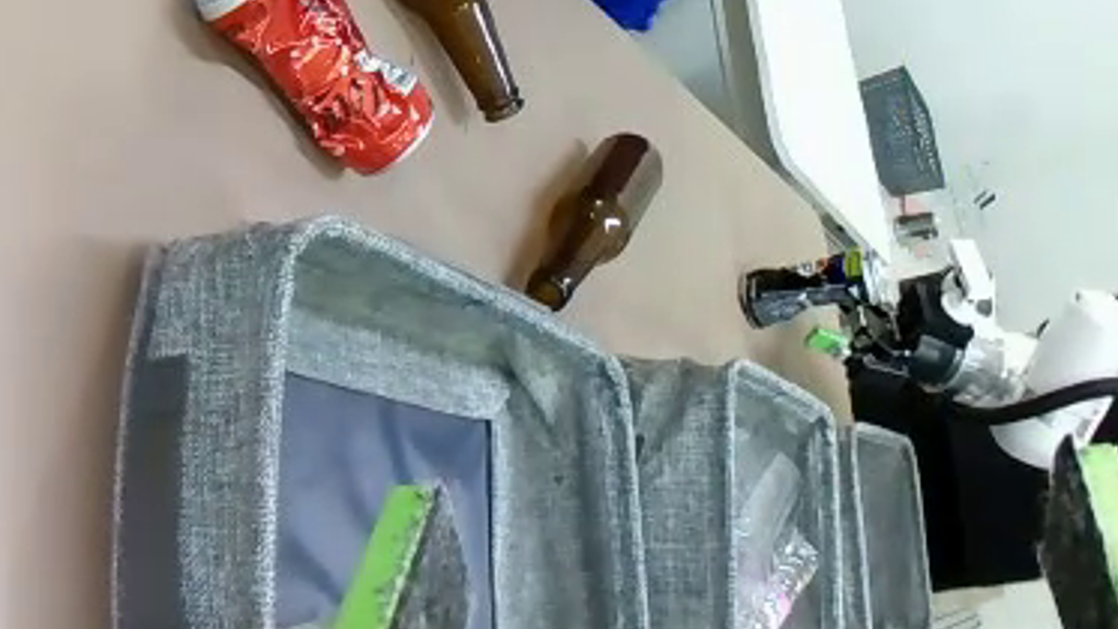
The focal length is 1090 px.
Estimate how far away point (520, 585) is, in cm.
55.2
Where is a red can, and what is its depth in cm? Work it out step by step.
Location: (316, 46)
Edges: (272, 85), (353, 13)
Size in the image = √((353 − 272)² + (85 − 13)²) = 108 px
Physical size ≈ 4.8 cm
Distance = focal length × physical size / size in the image = 1090 × 4.8 / 108 = 48.4 cm
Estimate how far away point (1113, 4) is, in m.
3.072
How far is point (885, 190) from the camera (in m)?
2.437
